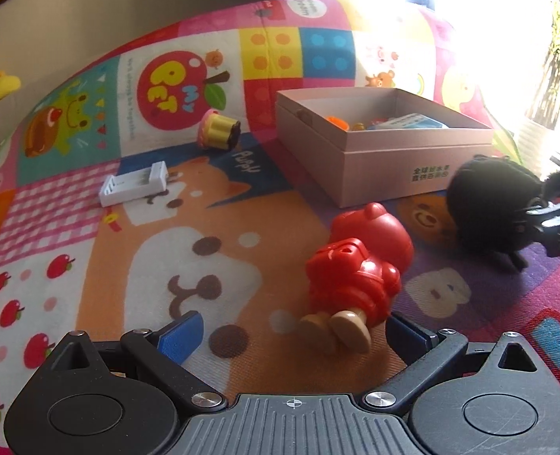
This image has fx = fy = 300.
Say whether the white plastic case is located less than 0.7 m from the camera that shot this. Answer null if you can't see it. Yes.
